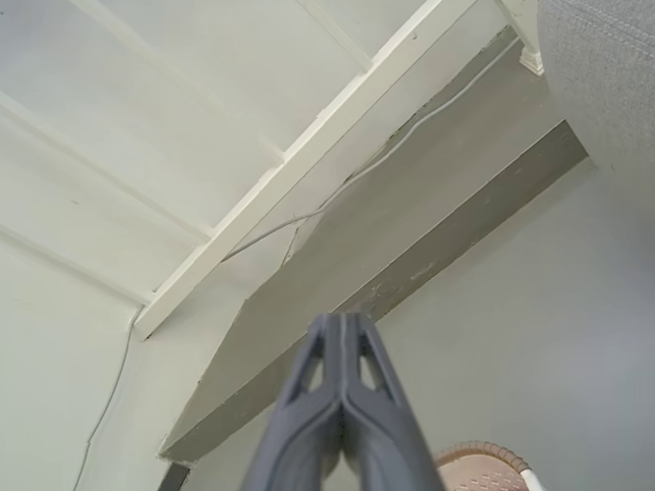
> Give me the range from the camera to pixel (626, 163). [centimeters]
The depth is 35.5cm.
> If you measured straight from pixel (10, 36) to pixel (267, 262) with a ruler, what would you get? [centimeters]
roughly 64.6cm
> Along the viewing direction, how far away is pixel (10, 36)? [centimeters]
I'd estimate 88.7cm.
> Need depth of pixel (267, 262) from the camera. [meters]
Maybe 1.156m.
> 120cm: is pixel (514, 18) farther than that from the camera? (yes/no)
no
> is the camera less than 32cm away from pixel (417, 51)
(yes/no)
no
